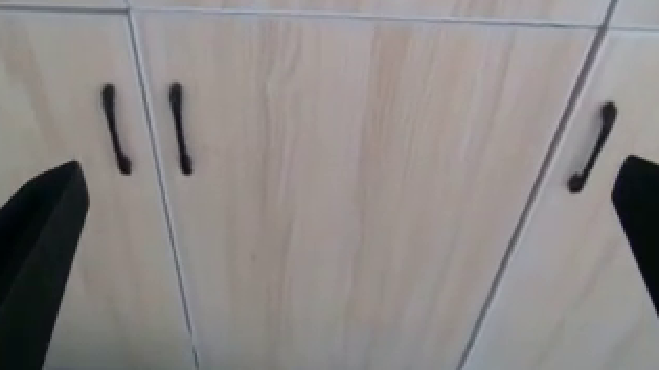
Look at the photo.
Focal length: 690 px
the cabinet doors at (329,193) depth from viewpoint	82 cm
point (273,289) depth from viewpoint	99 cm
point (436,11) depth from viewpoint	62 cm
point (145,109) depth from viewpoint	71 cm
